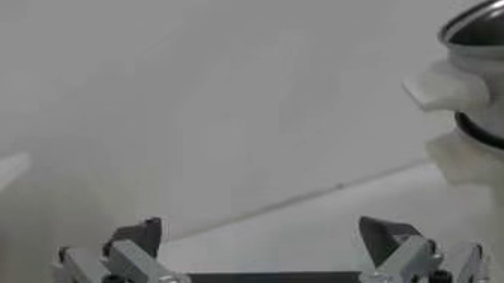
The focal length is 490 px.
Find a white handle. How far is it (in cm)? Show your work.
Pixel: (443, 87)
Edges: (404, 87), (485, 84)
Size in the image = √((485 - 404)² + (87 - 84)²) = 81 px
True size ≈ 6.0 cm
Distance from the camera = focal length × true size / size in the image = 490 × 6.0 / 81 = 36.3 cm
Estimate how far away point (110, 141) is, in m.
0.71
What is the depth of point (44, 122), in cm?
70.3
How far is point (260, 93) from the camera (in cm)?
68.4
